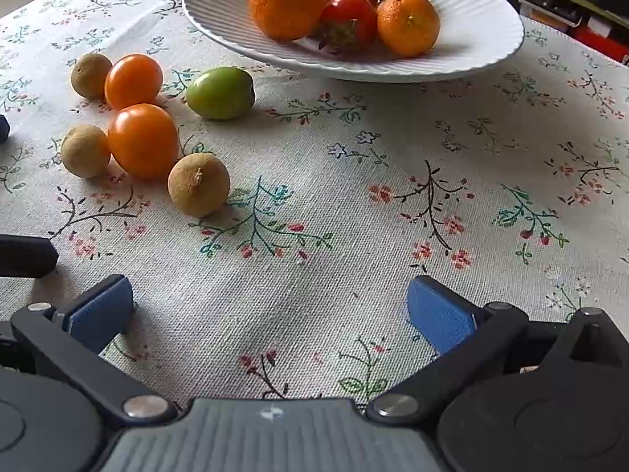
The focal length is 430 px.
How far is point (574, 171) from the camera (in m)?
0.186
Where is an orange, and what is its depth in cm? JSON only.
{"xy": [288, 3], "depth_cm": 21.0}
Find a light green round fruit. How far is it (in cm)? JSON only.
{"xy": [221, 93], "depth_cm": 19.9}
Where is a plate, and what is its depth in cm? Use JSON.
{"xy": [480, 29], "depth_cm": 22.2}
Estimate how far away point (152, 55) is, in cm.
26.4
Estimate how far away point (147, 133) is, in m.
0.172
